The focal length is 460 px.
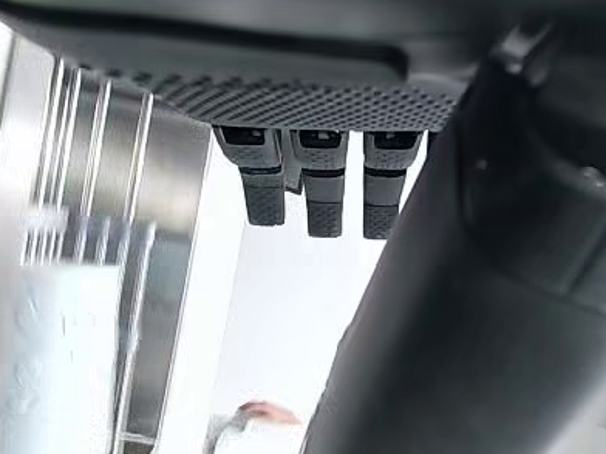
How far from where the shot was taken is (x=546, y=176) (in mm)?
45

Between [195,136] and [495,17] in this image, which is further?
[195,136]

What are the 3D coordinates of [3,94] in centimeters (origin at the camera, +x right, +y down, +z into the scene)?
(-9.2, -4.0, 15.8)

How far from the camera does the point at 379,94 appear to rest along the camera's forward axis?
0.069m

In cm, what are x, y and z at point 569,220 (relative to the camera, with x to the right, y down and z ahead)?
(2.7, -0.1, 4.5)

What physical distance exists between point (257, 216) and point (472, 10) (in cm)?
12.3

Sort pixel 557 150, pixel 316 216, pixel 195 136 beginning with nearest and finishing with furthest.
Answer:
pixel 557 150
pixel 316 216
pixel 195 136

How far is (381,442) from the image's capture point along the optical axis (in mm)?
63

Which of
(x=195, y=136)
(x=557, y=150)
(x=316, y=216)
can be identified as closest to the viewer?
(x=557, y=150)

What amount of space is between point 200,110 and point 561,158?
0.059 metres

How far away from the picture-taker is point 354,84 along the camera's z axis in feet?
0.203

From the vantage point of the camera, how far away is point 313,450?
76 mm

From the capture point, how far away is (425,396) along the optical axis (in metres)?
0.058

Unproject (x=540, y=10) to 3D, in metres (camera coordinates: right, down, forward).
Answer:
(0.024, -0.022, 0.046)

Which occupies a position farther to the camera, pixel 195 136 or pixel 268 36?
pixel 195 136

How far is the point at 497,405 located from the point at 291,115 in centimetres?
5.6

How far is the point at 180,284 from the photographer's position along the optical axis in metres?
0.527

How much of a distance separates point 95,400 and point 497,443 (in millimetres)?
284

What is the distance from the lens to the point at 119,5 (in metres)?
0.053

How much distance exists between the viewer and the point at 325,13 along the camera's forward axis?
0.163 feet

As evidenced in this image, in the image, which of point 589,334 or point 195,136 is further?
point 195,136

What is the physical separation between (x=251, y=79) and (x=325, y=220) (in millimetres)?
108
